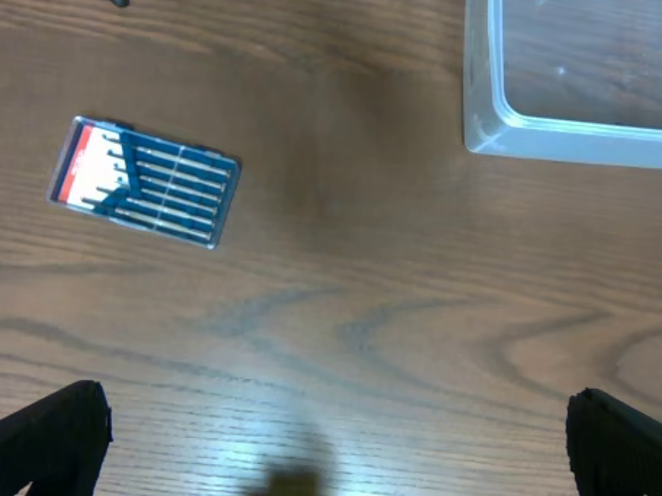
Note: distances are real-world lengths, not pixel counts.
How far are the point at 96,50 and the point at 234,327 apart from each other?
248 mm

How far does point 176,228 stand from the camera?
364mm

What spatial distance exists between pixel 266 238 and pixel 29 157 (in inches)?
7.60

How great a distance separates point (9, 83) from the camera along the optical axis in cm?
37.1

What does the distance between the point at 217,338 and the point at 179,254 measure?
70 millimetres

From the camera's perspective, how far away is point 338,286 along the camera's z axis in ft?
1.20

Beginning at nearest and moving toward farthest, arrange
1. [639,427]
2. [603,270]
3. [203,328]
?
1. [639,427]
2. [203,328]
3. [603,270]

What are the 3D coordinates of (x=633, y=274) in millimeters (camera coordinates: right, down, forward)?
(250, 22, 382)

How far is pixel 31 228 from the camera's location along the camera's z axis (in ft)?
1.18

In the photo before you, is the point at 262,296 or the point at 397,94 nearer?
the point at 262,296

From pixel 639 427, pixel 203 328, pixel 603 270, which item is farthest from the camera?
pixel 603 270

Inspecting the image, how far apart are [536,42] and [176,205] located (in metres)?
0.33

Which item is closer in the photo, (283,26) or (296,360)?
(296,360)

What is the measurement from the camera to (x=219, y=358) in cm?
35.6

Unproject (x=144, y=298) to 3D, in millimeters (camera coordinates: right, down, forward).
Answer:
(-140, 38, 358)

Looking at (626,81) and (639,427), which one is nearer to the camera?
(639,427)

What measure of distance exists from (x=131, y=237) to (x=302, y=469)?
21.7 cm

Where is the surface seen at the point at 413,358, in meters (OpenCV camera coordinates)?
(0.063, 0.086, 0.364)

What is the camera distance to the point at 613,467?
0.08 m

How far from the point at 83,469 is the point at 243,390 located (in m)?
0.27

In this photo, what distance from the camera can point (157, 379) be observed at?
0.35 meters

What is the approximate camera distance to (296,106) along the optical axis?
382 millimetres

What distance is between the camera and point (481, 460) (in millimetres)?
358
